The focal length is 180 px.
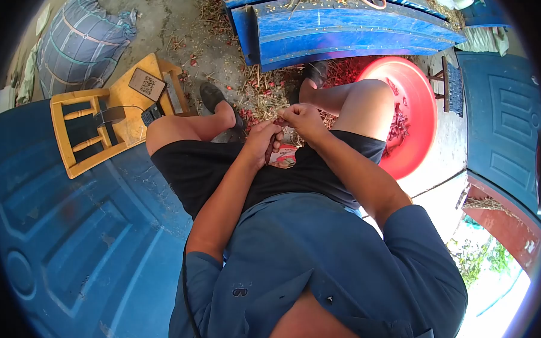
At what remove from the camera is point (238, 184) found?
393mm

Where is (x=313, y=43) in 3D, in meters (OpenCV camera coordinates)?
(0.114, -0.334, 0.397)

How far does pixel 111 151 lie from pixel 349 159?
0.73 m

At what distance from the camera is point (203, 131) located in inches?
19.63

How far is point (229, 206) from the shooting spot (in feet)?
1.23

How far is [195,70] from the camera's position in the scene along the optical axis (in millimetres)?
745

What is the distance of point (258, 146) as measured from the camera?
1.315 feet

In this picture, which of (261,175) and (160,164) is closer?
(160,164)

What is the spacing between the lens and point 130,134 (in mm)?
529

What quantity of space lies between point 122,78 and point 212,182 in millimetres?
558

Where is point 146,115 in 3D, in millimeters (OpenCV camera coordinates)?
(-399, -174, 476)

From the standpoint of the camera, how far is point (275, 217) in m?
0.35

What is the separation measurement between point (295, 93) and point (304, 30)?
0.49 metres

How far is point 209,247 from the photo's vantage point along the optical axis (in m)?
0.34

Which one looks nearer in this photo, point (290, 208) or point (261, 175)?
point (290, 208)

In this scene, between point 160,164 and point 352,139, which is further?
point 352,139

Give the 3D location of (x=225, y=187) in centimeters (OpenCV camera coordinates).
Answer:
(-9.6, 3.9, 38.4)

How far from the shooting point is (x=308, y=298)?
19.2 cm

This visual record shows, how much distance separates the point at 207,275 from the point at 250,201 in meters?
0.20

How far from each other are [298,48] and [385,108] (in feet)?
0.89

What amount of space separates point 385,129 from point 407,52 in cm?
52.4
